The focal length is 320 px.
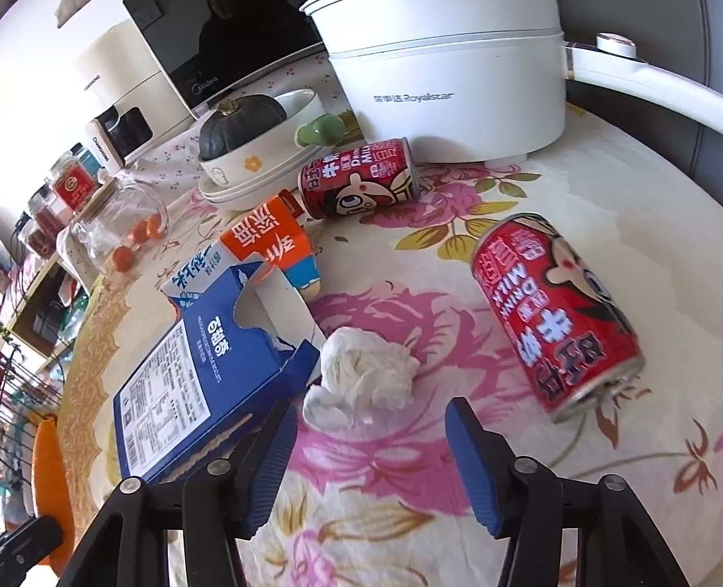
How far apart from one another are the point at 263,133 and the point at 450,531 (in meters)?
0.35

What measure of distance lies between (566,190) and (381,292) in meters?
0.17

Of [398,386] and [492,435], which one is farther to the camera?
[398,386]

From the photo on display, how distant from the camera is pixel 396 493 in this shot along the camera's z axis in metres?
0.12

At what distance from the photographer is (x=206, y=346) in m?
0.17

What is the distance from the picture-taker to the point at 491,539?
3.73 inches

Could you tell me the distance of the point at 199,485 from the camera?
6.2cm

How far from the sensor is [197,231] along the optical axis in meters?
0.36

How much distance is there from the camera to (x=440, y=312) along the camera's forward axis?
17.5 cm

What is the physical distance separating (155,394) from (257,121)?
0.26 metres

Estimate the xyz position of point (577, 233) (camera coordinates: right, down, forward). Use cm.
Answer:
(14.2, -4.3, 17.5)

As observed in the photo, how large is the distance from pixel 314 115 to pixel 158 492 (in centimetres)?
32.0

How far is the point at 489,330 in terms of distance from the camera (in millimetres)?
157

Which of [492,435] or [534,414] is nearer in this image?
[492,435]

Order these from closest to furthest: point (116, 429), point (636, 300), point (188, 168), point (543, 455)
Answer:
point (543, 455), point (636, 300), point (116, 429), point (188, 168)

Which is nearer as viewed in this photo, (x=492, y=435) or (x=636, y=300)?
(x=492, y=435)

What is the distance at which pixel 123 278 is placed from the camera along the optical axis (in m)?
0.38

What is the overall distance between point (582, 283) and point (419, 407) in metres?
0.09

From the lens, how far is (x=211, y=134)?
27.9 centimetres

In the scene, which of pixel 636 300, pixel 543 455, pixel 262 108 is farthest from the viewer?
pixel 262 108

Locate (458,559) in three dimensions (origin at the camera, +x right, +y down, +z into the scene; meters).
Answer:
(0.039, 0.109, 0.094)

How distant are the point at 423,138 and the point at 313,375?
197mm

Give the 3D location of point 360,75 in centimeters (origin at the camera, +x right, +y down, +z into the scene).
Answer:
(-0.3, -17.6, 21.5)
